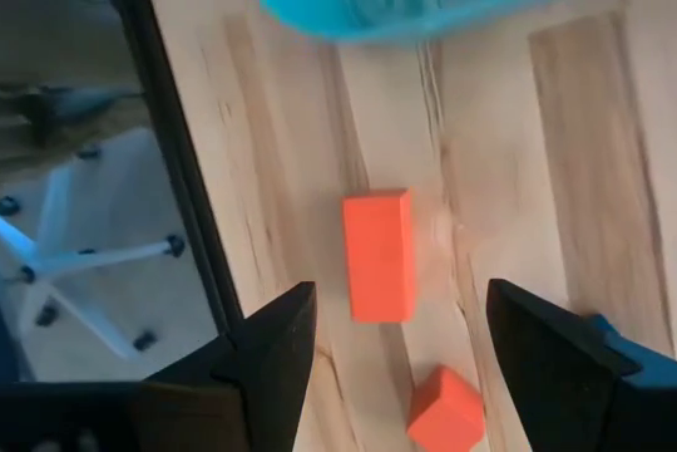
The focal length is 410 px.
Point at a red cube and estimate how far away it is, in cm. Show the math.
Pixel: (445, 408)
Endpoints: (410, 408), (483, 408)
Span in the image = 483 - 410 = 73 px
Real span ≈ 3.8 cm
Depth = focal length * real span / span in the image = 410 * 3.8 / 73 = 21.3 cm
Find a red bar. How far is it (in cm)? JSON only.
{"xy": [379, 255], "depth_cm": 18.0}
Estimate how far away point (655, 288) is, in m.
0.195
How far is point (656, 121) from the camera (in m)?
0.181
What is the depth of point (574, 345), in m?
0.067
